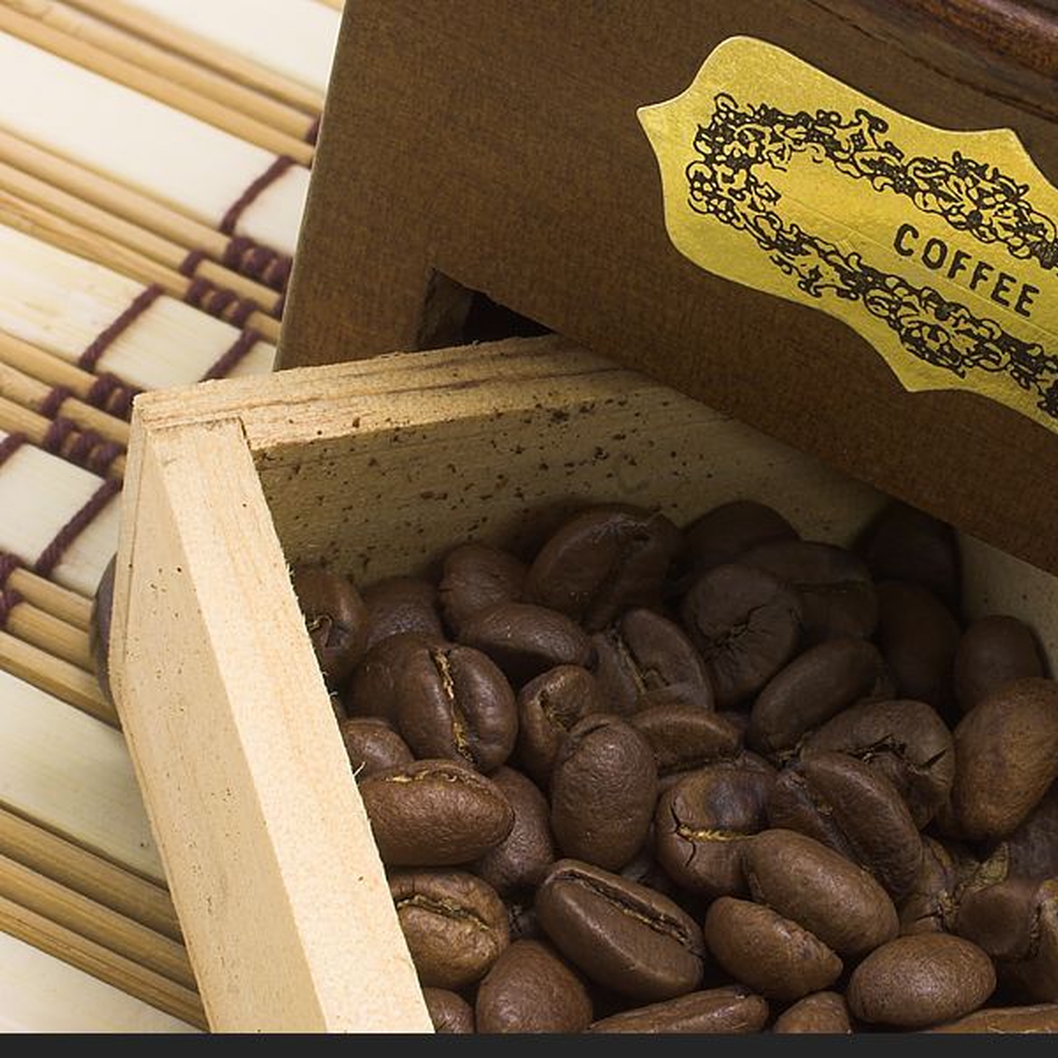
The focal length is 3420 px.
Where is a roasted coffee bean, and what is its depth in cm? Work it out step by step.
Pixel: (695, 1014)
Edges: (588, 1030), (769, 1007)
Size in the image = √((769 - 588)² + (1030 - 1007)²) = 182 px
Actual size ≈ 1.2 cm
Depth = focal length × actual size / size in the image = 3420 × 1.2 / 182 = 22.5 cm
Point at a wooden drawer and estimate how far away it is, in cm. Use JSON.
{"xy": [482, 480], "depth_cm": 24.7}
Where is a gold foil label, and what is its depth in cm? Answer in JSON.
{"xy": [967, 265], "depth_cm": 22.5}
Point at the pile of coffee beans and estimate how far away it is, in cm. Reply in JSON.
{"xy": [725, 783], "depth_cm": 23.3}
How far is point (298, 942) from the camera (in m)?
0.209
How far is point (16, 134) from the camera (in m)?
0.301
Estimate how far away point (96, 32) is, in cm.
31.0
